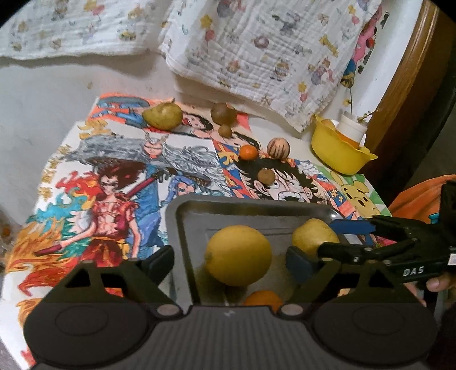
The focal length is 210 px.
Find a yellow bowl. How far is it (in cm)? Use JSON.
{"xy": [338, 151], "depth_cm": 48.9}
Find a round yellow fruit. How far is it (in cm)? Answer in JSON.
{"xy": [238, 255], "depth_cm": 16.5}
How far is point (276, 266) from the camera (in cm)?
23.1
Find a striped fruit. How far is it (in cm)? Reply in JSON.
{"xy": [278, 148], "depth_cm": 42.6}
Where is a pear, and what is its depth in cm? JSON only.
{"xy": [162, 115], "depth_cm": 33.7}
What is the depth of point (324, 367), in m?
0.03
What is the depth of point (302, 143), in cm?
60.8
